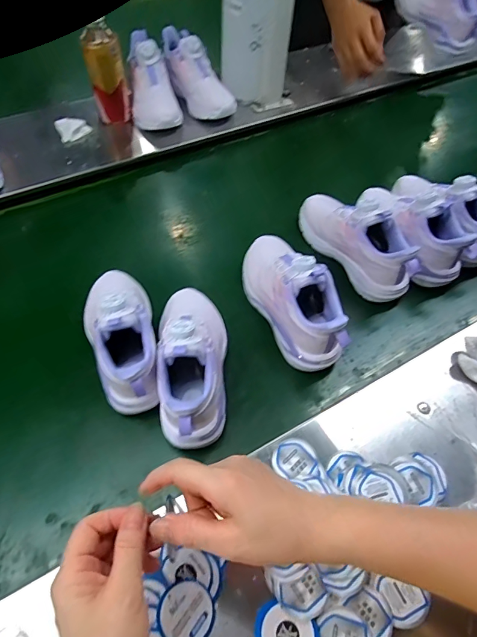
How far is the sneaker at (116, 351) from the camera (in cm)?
49.5
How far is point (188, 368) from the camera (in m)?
0.441
